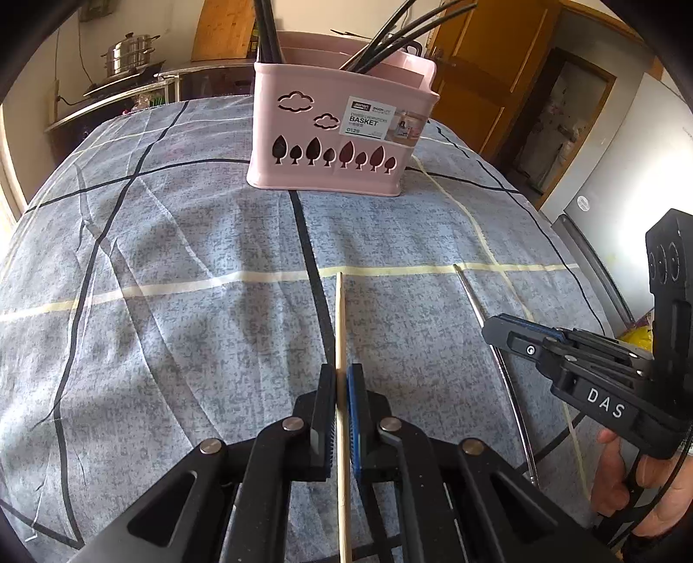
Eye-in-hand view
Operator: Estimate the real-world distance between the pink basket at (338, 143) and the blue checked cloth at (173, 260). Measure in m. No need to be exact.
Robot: 0.15 m
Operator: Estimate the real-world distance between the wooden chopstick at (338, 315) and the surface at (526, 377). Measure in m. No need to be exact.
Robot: 0.14 m
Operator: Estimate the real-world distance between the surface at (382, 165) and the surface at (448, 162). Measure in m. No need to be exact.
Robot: 0.19 m
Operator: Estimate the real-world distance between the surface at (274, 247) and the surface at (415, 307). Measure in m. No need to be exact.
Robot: 0.10 m
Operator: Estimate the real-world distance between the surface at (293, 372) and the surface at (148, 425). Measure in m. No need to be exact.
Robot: 0.08 m
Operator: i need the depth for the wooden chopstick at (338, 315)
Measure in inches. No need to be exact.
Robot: 6 in
